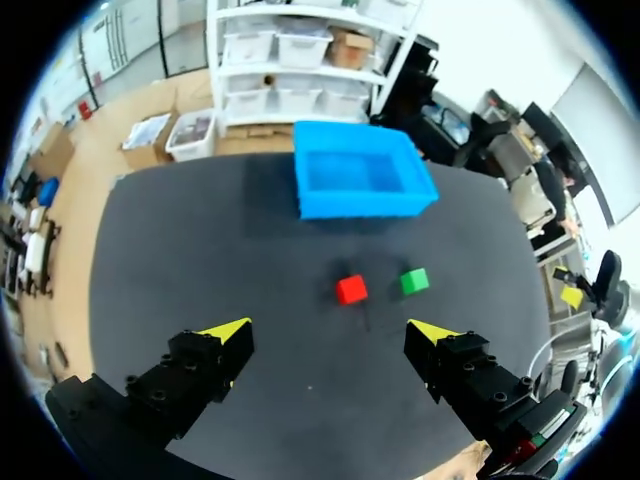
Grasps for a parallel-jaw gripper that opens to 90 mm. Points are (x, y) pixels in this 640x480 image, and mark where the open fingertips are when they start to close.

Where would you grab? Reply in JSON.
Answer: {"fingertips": [[393, 284], [427, 274]]}

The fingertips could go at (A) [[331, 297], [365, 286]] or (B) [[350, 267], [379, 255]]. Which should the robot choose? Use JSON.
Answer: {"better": "A", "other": "misses"}

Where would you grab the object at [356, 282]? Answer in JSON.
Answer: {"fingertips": [[327, 297], [368, 285]]}

